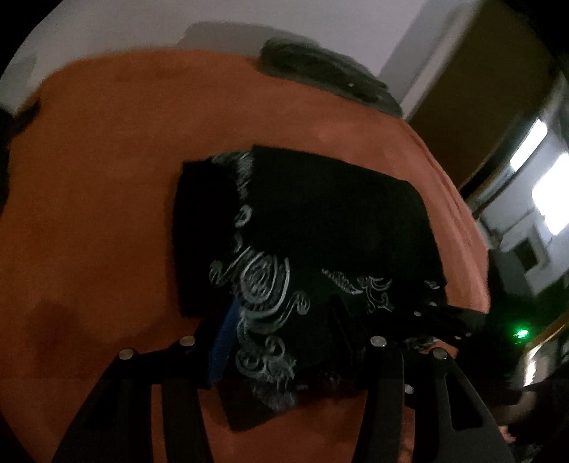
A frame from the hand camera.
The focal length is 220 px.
Prompt: Measure how far point (379, 62) and point (429, 210) are from each other. Measure in centimetres. Write numbers in words.
Response: eighty-six centimetres

Prompt: Is point (429, 210) more than 94 centimetres from where the picture was taken? True or false?
Response: false

Prompt: What is the depth value of point (379, 62) in centimetres? Write numbers in words.
Response: seventy-one centimetres

